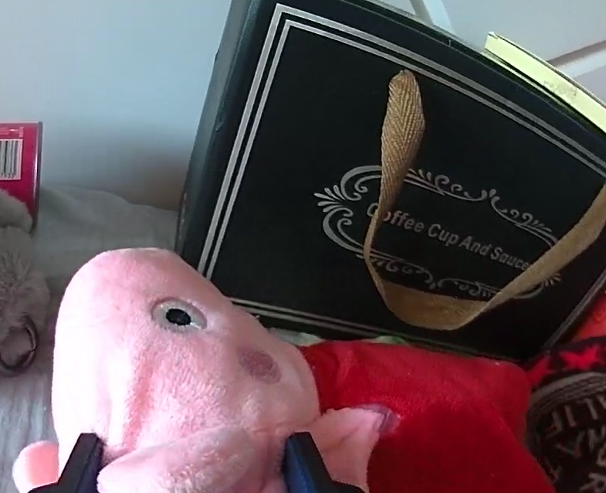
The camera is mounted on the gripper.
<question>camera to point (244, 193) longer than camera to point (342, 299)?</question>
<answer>nope</answer>
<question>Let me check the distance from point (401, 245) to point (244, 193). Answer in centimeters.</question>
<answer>about 8.6 centimeters</answer>
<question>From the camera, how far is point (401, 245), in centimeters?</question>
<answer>about 24.7 centimeters</answer>
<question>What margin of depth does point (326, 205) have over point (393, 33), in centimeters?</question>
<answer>about 4.6 centimeters</answer>
